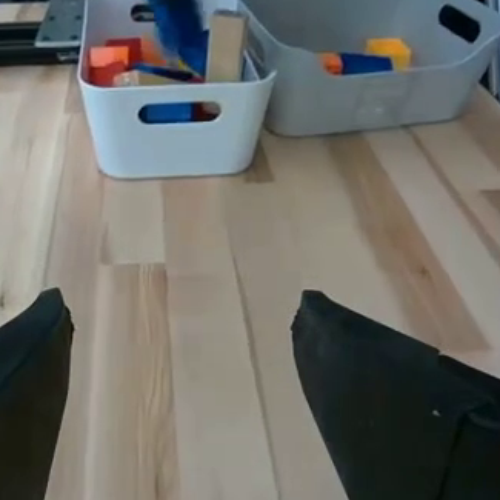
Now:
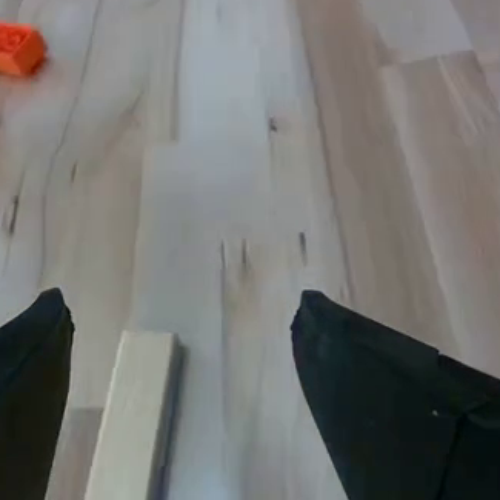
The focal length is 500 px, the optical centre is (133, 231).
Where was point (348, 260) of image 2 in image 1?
hidden
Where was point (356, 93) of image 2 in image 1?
[75, 282]
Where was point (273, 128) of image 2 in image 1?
[1, 303]
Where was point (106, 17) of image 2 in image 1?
out of view
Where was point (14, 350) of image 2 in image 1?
on the gripper
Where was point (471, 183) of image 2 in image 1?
[132, 379]
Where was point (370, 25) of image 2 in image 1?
[103, 224]
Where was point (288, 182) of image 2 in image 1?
out of view
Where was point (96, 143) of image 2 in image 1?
out of view
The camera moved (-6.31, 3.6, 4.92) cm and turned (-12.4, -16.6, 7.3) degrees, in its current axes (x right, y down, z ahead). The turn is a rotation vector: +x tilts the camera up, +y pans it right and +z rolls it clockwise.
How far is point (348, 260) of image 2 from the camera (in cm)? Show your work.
Match in image 1: hidden, so can't triangulate
Estimated depth ≈ 21.3 cm
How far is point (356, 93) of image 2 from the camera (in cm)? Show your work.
Match in image 1: (75, 282)
Lens distortion: small
With the camera's turn undone = (75, 282) rotated by (12.4, 16.6, -7.3) degrees = (221, 170)
Shift in x = 221 − 356 = -135 px
Pixels from centre = 221 − 133 = 88 px
Depth = (focal length × move right − pixels from centre × move ahead) / shift = (500 × (-6.31) − 88 × 4.92) / (-135) = (-3155 − 432.96) / (-135) = -3587.96 / (-135) = 26.6 cm
